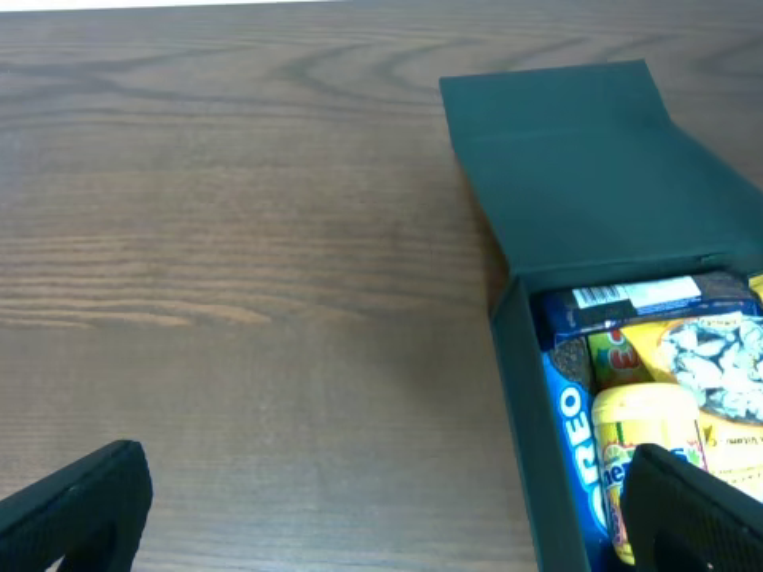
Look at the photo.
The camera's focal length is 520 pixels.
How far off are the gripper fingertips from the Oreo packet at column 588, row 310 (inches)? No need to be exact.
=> Roughly 10 in.
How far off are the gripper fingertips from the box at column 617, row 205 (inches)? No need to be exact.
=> Roughly 13 in.
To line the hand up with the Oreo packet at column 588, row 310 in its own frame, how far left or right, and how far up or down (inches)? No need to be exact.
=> 5 in to the right, 3 in down.
